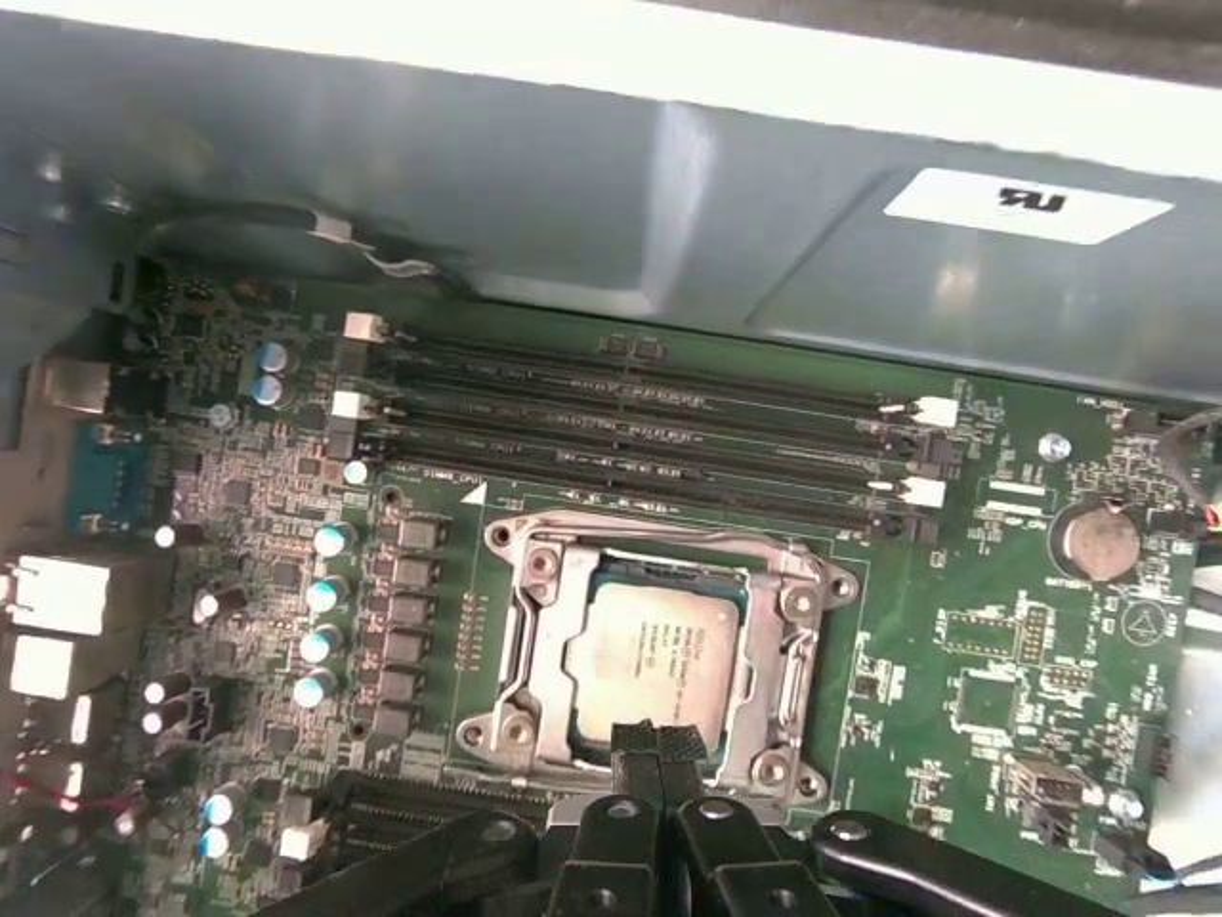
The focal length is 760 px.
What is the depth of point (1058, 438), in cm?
20.9
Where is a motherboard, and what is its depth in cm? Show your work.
Pixel: (478, 535)
Edges: (174, 592), (1174, 666)
Apparent span = √((1174 − 174)² + (666 − 592)²) = 1003 px
Physical span ≈ 28.5 cm
Depth = focal length × physical span ÷ apparent span = 760 × 28.5 ÷ 1003 = 21.6 cm
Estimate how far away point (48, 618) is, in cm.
18.5
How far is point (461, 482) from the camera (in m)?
0.213
